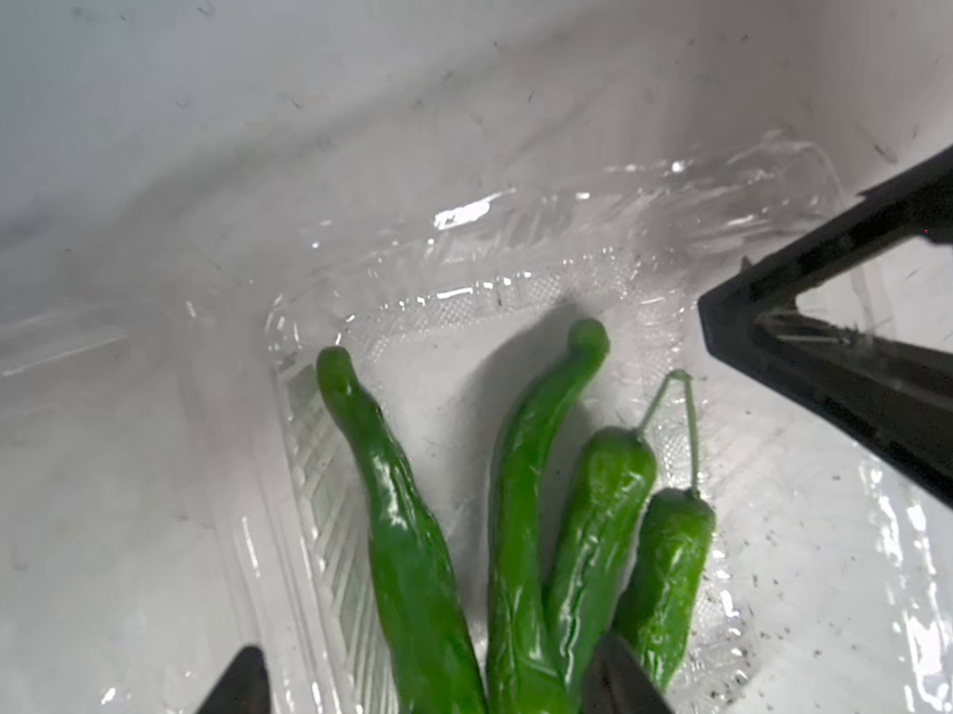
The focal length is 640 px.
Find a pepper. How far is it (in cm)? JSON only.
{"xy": [412, 570], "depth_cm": 15.4}
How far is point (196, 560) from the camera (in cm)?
17.7
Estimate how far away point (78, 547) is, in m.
0.174
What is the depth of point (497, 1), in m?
0.174
